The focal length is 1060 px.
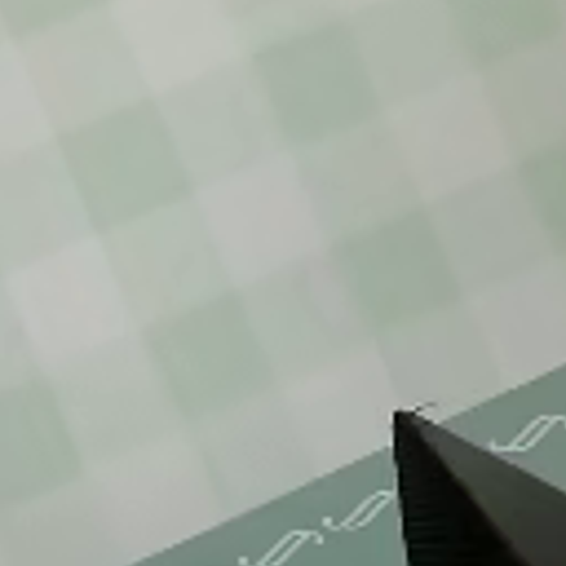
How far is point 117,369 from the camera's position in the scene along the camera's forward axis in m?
0.393

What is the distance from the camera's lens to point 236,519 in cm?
39.7

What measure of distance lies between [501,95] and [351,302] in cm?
10.0

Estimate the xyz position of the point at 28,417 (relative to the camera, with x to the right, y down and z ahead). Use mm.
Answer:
(-94, 50, 387)

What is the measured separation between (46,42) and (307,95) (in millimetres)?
100

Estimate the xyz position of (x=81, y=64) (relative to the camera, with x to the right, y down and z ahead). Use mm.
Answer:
(-75, -82, 393)

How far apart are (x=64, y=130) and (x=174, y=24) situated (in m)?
0.058

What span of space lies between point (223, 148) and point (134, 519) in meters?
0.143

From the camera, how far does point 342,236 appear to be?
0.408 meters

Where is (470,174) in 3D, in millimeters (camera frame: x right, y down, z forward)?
(72, -42, 416)

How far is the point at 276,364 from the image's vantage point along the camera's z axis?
0.402m

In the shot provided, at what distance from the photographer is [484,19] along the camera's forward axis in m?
0.418

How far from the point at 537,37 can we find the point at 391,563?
21.1cm

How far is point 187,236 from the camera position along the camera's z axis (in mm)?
398

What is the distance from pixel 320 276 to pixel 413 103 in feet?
0.248

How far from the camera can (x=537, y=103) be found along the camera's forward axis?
16.57 inches

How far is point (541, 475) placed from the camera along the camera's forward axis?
0.417m

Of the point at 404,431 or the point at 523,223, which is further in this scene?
the point at 523,223

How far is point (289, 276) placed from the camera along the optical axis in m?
0.404
